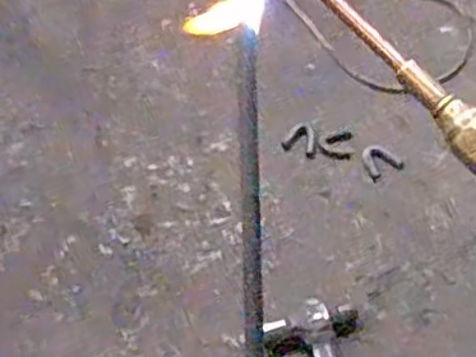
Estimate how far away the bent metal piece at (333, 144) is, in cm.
97.1
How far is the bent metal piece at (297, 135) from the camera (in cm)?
97.0
